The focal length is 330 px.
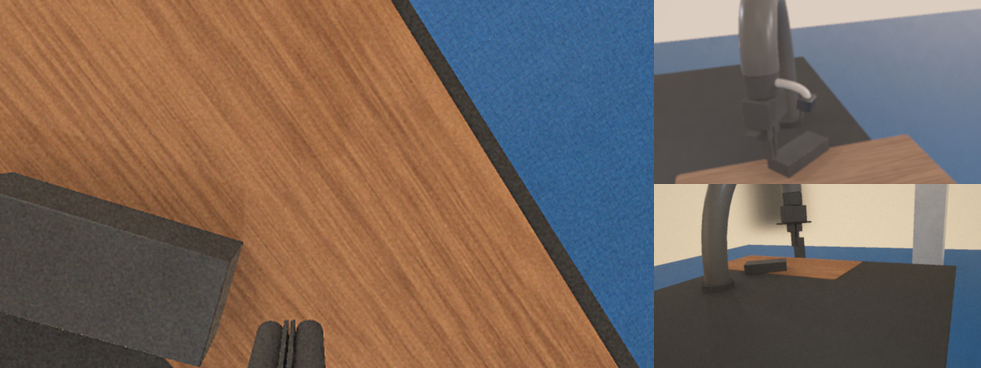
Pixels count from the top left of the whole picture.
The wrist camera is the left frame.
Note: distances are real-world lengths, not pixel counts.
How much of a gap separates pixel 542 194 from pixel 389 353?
920 millimetres

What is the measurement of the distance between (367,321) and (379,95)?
0.143m

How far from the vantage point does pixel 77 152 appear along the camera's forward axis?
194 mm

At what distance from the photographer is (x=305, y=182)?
0.201 m

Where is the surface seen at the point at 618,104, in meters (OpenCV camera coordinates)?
(0.771, -0.209, 0.914)

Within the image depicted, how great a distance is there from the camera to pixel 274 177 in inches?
7.88

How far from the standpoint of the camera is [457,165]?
20.2 cm

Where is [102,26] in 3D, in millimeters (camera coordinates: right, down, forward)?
(-125, -88, 183)

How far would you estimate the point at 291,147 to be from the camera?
19.8 centimetres

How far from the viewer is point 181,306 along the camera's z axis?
0.177 meters

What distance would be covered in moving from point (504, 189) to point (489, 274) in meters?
0.055

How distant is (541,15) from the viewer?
34.25 inches

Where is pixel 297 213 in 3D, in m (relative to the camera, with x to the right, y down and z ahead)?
(-0.019, 0.018, 0.204)

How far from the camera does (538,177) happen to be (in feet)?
3.085

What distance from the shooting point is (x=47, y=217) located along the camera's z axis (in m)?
0.167
